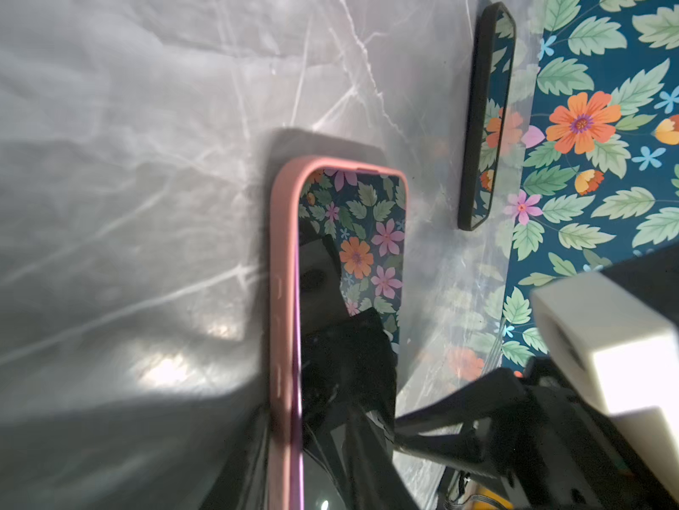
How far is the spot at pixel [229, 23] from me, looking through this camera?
6.6 cm.

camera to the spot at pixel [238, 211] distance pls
7.5 cm.

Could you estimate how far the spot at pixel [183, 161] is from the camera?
6.1 cm.

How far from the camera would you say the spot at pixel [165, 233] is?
6.0 cm.

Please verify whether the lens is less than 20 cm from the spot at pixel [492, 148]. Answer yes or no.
No.

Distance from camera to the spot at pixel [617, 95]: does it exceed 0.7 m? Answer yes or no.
No.

